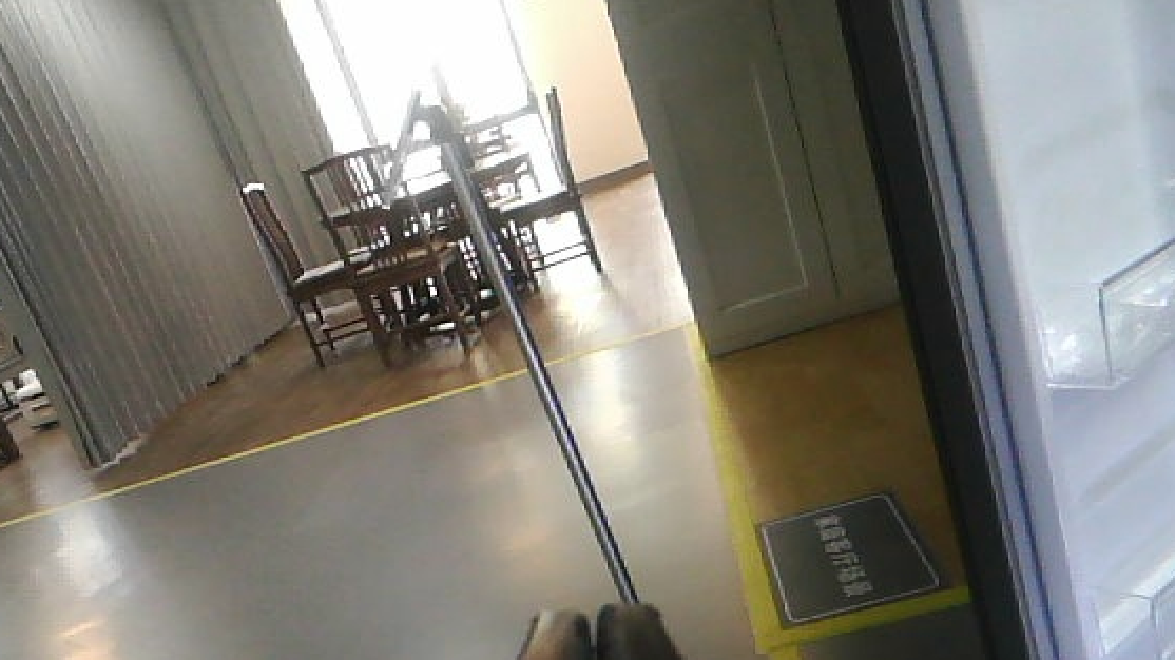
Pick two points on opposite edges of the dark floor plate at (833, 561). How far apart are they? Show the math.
True span ≈ 29.7 cm
Opposite edges: (772, 578), (918, 538)
Apparent span = √((918 - 772)² + (578 - 538)²) = 151 px
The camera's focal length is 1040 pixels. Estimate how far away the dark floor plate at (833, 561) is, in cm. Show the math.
Depth = focal length × true span / apparent span = 1040 × 29.7 / 151 = 204.6 cm
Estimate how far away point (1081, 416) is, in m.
0.882
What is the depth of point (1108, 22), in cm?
87.1
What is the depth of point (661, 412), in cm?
328.8
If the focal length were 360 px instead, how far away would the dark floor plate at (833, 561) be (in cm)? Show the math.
Depth = focal length × true span / apparent span = 360 × 29.7 / 151 = 70.8 cm
